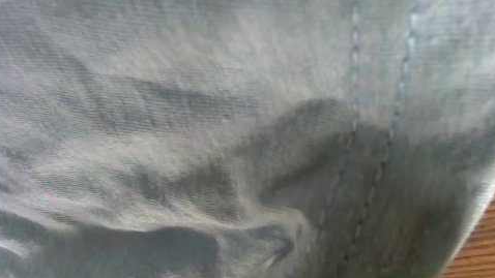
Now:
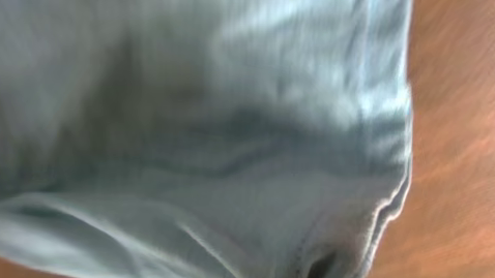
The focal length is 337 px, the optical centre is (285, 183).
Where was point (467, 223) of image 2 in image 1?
out of view
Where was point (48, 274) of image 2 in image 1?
out of view
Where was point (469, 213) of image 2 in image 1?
out of view
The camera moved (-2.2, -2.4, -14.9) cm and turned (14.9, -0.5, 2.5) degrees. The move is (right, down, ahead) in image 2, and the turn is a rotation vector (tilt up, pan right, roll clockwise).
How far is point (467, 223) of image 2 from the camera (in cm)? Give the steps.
Match in image 1: out of view, so can't triangulate
Estimated depth ~ 17.8 cm
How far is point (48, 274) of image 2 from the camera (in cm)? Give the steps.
Match in image 1: out of view, so can't triangulate
Estimated depth ~ 32.9 cm
